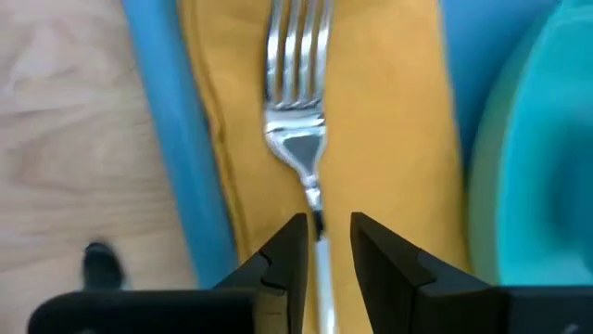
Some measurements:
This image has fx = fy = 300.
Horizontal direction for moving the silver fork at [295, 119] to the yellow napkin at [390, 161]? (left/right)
Right

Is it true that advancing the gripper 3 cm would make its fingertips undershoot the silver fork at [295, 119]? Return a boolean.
False

